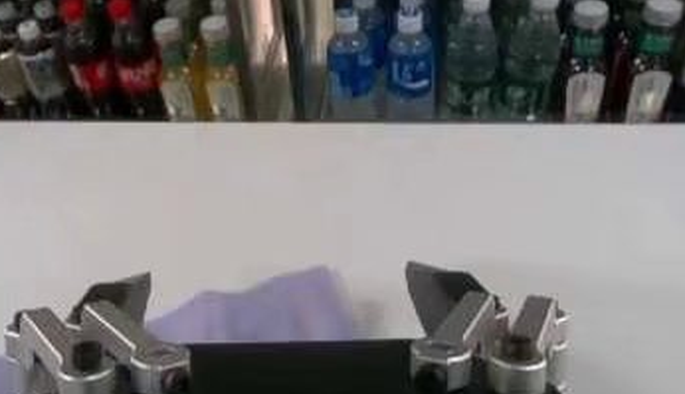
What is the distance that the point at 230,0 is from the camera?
722 mm

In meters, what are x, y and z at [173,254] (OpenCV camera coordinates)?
(-0.070, 0.023, 0.266)

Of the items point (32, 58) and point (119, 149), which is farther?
point (32, 58)

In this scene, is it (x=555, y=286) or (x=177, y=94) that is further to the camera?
(x=177, y=94)

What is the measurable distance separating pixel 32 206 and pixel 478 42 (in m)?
0.665

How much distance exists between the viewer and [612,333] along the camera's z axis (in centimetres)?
23.2

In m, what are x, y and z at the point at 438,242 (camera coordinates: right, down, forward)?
(0.036, 0.017, 0.264)

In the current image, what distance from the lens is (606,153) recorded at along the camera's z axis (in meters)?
0.297

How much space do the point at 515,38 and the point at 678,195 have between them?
59.6 centimetres

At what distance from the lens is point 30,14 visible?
37.85 inches

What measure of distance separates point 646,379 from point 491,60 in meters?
0.683

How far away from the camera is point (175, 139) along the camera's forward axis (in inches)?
12.63

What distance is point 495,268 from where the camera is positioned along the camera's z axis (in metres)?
0.254

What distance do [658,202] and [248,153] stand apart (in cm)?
17.3

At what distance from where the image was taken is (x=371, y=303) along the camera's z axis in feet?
0.801

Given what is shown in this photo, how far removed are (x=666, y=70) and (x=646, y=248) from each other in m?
0.677

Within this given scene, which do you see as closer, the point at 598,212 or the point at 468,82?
the point at 598,212

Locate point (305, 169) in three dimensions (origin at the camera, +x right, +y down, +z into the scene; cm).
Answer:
(-1.7, -1.3, 29.9)

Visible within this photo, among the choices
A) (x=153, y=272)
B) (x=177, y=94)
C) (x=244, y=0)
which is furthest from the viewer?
(x=177, y=94)

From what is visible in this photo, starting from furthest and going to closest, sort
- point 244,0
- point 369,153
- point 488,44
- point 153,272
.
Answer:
point 488,44 → point 244,0 → point 369,153 → point 153,272

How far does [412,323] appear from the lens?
0.782 ft

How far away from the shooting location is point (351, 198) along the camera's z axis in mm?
284

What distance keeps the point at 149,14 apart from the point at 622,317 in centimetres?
83.2
